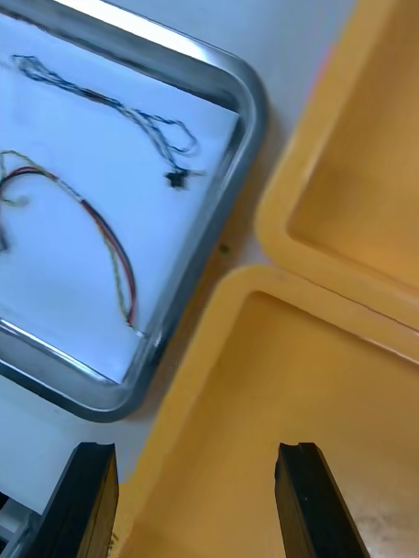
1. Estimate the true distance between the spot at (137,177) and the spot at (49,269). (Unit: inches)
Roughly 3.8 inches
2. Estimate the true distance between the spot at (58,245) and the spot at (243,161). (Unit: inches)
Roughly 5.9 inches
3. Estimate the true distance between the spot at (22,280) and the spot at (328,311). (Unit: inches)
Roughly 8.9 inches
